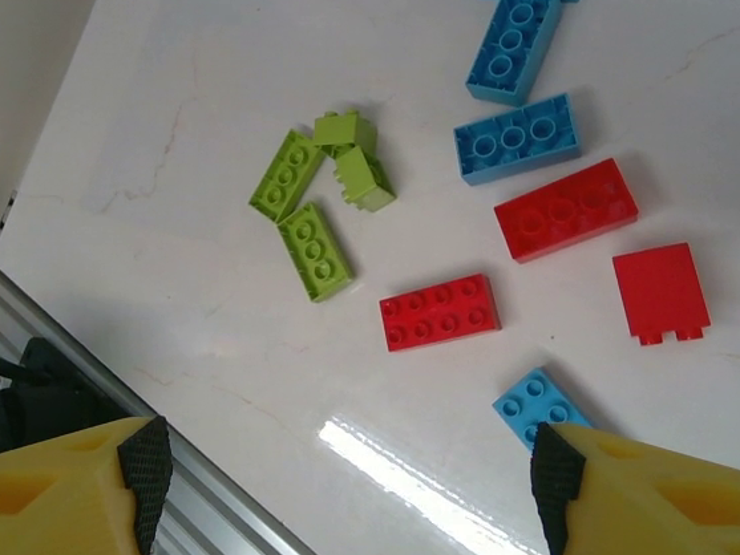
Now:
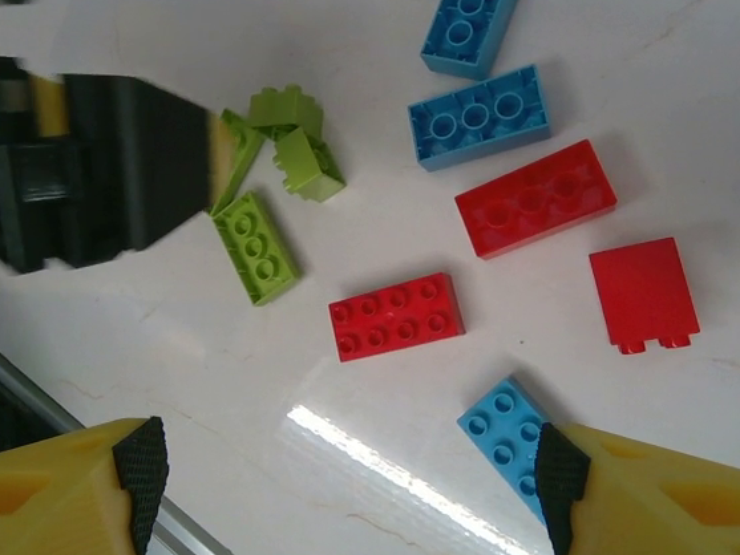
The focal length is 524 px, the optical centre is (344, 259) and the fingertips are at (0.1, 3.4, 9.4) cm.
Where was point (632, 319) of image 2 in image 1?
[650, 314]
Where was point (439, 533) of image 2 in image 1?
[472, 510]
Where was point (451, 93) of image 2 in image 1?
[491, 117]
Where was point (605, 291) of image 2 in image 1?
[626, 289]
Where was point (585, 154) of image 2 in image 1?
[610, 171]
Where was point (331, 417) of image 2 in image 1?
[378, 403]
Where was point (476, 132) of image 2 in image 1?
[513, 151]
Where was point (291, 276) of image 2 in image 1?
[346, 277]
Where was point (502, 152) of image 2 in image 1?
[537, 168]
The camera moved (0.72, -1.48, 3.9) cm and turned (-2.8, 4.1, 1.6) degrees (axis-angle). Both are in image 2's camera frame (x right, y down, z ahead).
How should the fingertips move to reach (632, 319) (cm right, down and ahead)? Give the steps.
In image 1: (650, 314)
Lens distortion: small
Without the rotation = (650, 314) rotated by (2.8, -4.1, -1.6) degrees = (602, 279)
Disparity in y = 279 - 319 = -40 px
Pixels from centre = 279 - 259 = 20 px
Depth = (focal length × move down - pixels from centre × move ahead) / disparity = (524 × (-1.48) - 20 × 3.9) / (-40) = (-775.52 - 78) / (-40) = -853.52 / (-40) = 21.3 cm
Right of the camera = (x - centre x) × depth / focal length = (632 - 344) × 21.3 / 524 = 11.7 cm
Down from the camera = (y - centre y) × depth / focal length = (319 - 259) × 21.3 / 524 = 2.4 cm
Offset = (right, down, depth) - fingertips = (11.7, 2.4, 21.3) - (0.1, 3.4, 9.4) = (11.6, -1.0, 11.9) cm
Between the fingers? no
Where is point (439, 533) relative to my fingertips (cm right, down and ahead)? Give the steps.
In image 1: (472, 510)
Lens distortion: small
Without the rotation = (472, 510) rotated by (2.8, -4.1, -1.6) degrees = (437, 473)
Disparity in y = 473 - 533 = -60 px
Pixels from centre = 473 - 259 = 214 px
Depth = (focal length × move down - pixels from centre × move ahead) / disparity = (524 × (-1.48) - 214 × 3.9) / (-60) = (-775.52 - 834.6) / (-60) = -1610.12 / (-60) = 26.8 cm
Right of the camera ≈ 4.9 cm
Down from the camera ≈ 14.2 cm
Offset = (right, down, depth) - fingertips = (4.9, 14.2, 26.8) - (0.1, 3.4, 9.4) = (4.8, 10.8, 17.4) cm
Between the fingers? no
